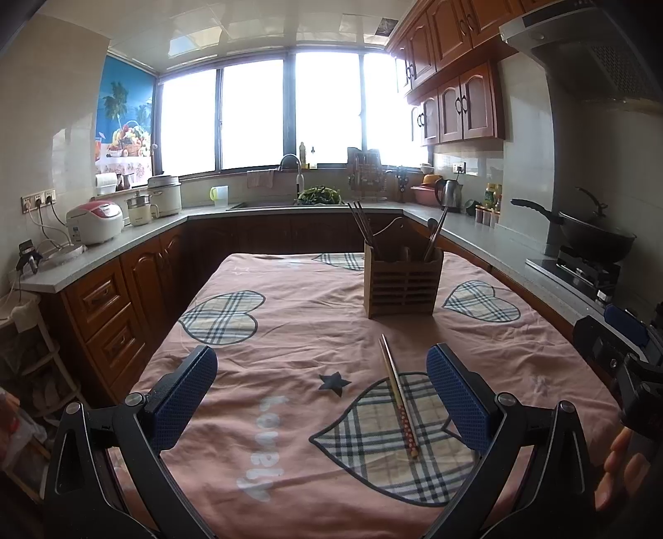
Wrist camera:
The spot at (248, 221) has a depth from the camera of 1.6 meters.
In this image, the depth of the spot at (112, 183) is roughly 1.3 meters.
From the camera's viewpoint, the closer of the spot at (118, 259) and the spot at (470, 168) is the spot at (118, 259).
From the viewpoint of this photo, the spot at (263, 57) is 1.7 meters away.
Seen from the camera, the spot at (366, 396) lies at a depth of 0.3 meters.
From the spot at (470, 168) to the spot at (366, 396) it is 1.8 meters.
